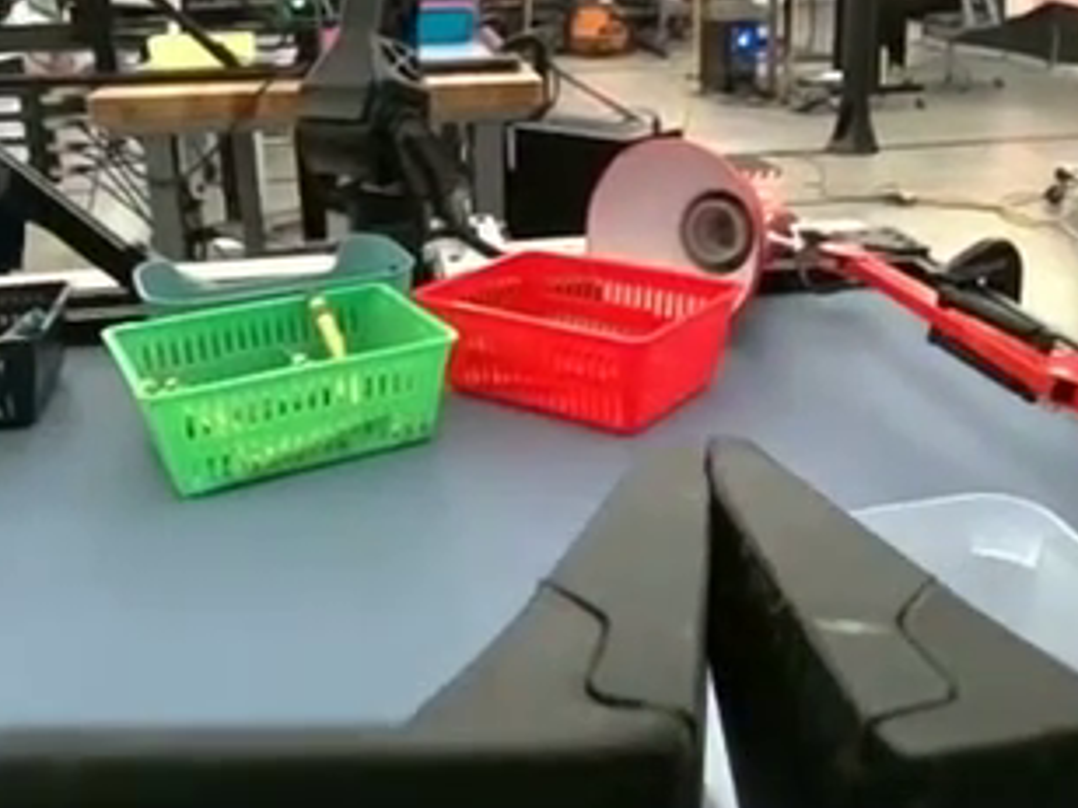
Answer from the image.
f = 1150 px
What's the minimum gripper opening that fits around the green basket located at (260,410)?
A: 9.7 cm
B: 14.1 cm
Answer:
B
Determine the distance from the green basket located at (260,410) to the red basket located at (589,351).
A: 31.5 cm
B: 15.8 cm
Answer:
B
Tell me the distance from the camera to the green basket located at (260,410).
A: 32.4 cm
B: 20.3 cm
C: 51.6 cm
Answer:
C
